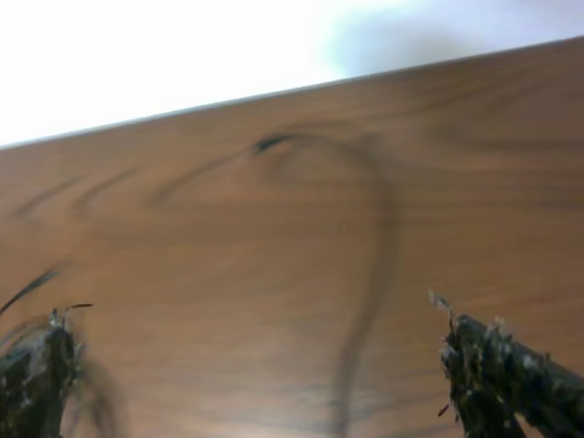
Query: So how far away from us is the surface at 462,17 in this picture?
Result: around 35.1 centimeters
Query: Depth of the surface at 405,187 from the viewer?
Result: around 38.2 centimeters
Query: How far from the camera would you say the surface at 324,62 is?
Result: around 39.4 centimeters
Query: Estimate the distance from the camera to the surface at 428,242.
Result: around 36.8 centimeters
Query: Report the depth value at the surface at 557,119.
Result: around 37.1 centimeters
